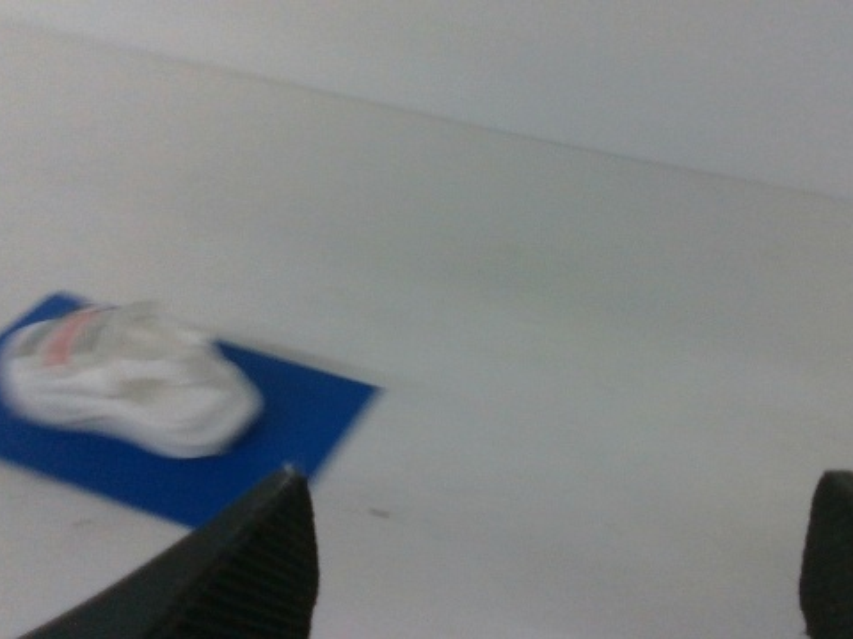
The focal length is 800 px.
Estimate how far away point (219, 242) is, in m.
0.49
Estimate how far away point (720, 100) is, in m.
0.56
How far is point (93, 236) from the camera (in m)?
0.49
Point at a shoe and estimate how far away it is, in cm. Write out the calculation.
Position in the image: (118, 377)
Edge pixels: (6, 341), (262, 407)
Apparent size = √((262 − 6)² + (407 − 341)²) = 264 px
True size ≈ 12.1 cm
Depth = focal length × true size ÷ apparent size = 800 × 12.1 ÷ 264 = 36.7 cm
